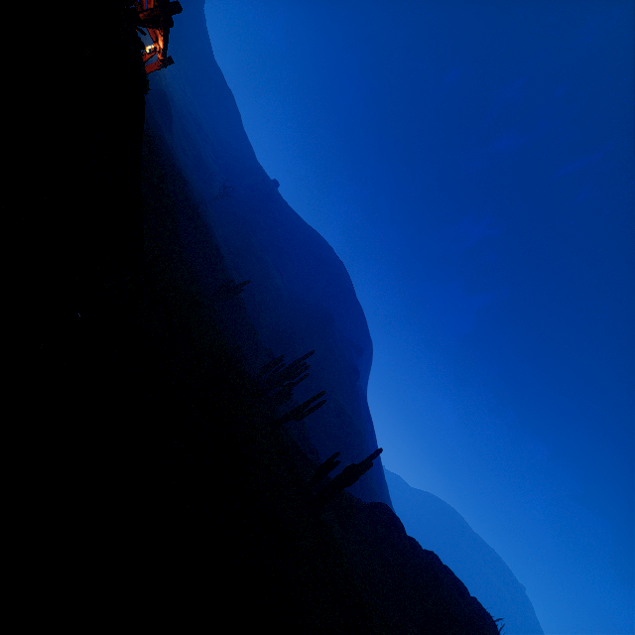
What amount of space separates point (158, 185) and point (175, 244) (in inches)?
148

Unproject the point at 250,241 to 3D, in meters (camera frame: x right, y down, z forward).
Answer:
(-14.57, -16.51, 69.06)

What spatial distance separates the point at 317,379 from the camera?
6028 cm

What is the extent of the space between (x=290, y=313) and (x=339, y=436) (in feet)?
89.3

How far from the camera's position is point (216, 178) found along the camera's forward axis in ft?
256

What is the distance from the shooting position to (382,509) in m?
24.8

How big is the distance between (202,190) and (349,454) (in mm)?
59705

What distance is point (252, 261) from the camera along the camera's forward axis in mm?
65812

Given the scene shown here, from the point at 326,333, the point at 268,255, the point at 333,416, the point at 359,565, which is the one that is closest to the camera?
the point at 359,565

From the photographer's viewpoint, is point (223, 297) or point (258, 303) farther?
point (258, 303)

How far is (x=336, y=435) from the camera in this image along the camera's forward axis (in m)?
54.0

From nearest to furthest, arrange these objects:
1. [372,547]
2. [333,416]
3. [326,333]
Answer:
[372,547]
[333,416]
[326,333]

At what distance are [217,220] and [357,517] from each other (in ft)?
197

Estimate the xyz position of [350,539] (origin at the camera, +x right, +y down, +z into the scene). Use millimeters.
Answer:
(2022, 13489, 19312)

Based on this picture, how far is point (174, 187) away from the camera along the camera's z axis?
28.4 m

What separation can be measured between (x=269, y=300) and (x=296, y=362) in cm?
3828

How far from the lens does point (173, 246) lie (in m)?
20.2

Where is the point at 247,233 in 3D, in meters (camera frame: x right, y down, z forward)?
(-15.57, -18.67, 70.69)

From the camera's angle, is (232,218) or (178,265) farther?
(232,218)

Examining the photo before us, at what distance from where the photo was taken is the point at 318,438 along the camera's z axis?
49281mm

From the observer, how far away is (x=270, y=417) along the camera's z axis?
62.8 ft

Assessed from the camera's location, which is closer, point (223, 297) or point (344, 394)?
point (223, 297)

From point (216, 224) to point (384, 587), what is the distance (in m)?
60.4
